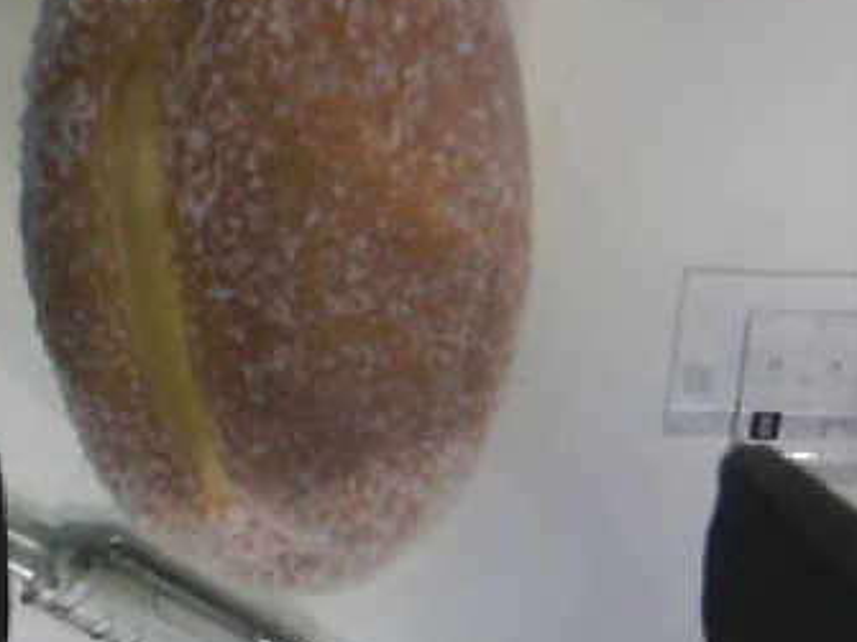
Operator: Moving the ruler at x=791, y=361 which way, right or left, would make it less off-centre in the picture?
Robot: Left.
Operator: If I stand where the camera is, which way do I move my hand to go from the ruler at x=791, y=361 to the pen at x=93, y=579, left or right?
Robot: Left.
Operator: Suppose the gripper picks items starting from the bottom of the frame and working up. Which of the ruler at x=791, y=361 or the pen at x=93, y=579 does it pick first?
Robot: The pen.
